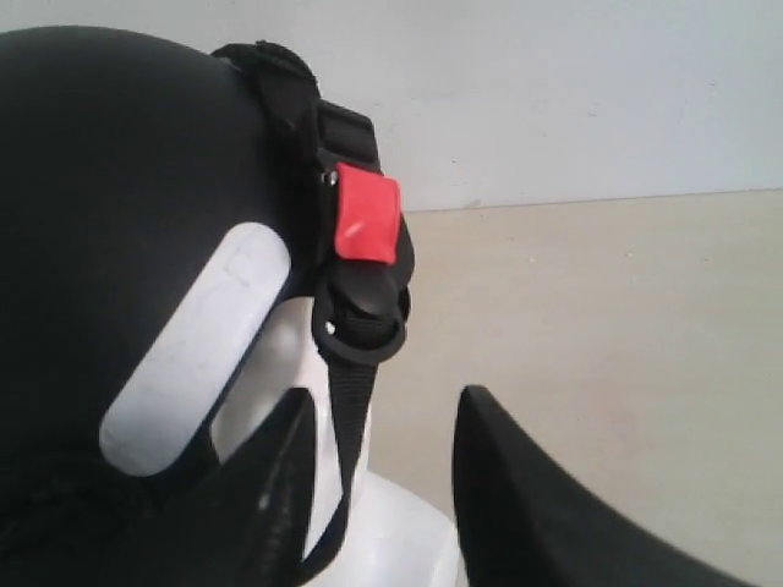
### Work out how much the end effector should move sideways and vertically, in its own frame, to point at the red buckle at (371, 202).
4 millimeters to the left / 32 millimeters up

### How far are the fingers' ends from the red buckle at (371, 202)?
about 64 millimeters

